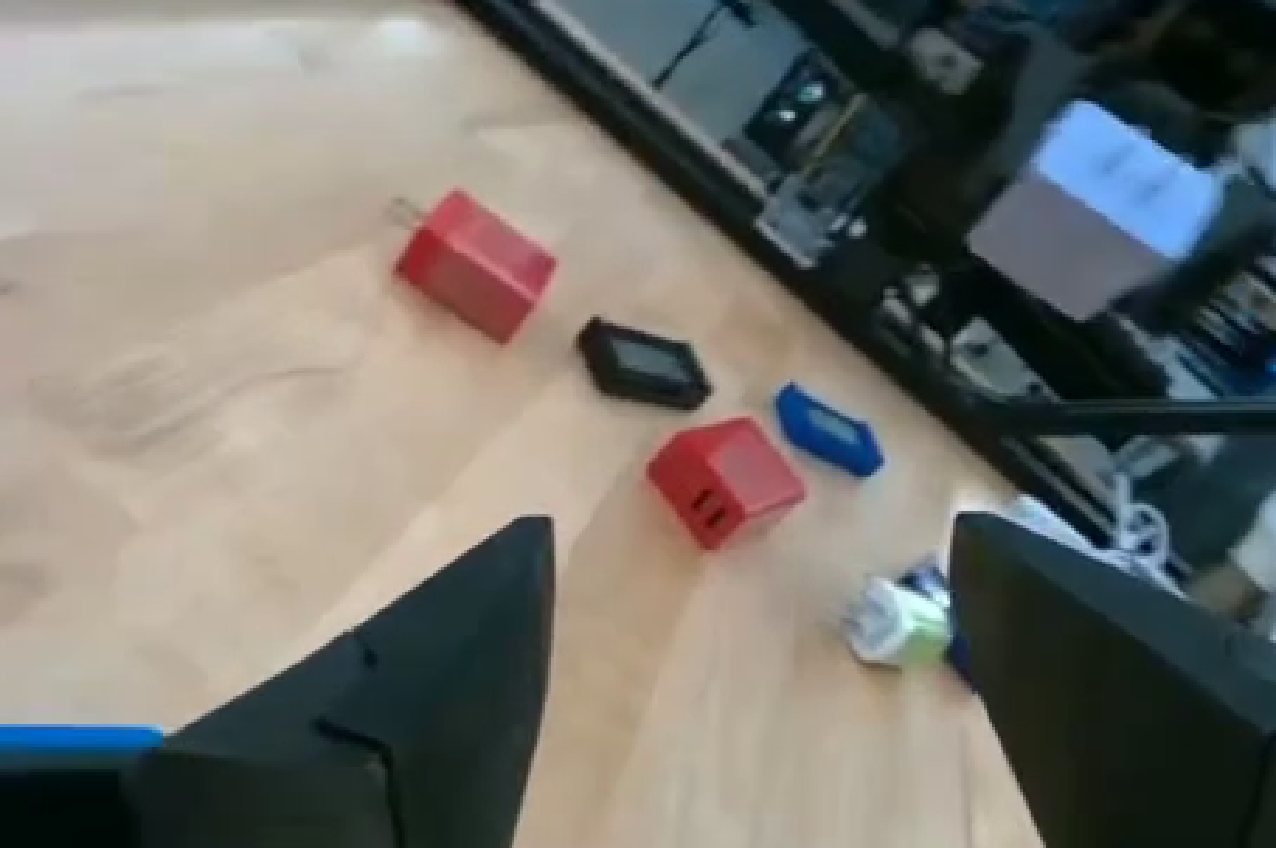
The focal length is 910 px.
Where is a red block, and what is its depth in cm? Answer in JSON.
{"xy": [473, 262], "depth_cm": 36.4}
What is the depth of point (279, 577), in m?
0.24
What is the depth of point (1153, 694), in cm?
6.9
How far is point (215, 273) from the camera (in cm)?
30.5
